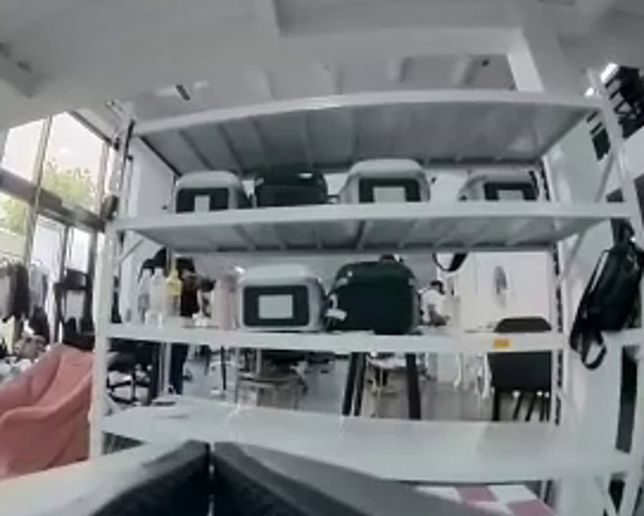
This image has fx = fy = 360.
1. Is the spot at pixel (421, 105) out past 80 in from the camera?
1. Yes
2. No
2. No
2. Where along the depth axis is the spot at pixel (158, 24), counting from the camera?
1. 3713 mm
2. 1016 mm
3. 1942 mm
3. 1942 mm
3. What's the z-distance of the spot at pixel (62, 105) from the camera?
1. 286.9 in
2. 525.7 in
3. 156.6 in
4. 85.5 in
4. 85.5 in
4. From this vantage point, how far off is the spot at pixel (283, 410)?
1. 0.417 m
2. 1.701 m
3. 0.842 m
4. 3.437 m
2. 1.701 m
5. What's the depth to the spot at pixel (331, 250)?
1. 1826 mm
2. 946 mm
1. 1826 mm
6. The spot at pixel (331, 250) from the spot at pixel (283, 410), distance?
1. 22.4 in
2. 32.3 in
2. 32.3 in
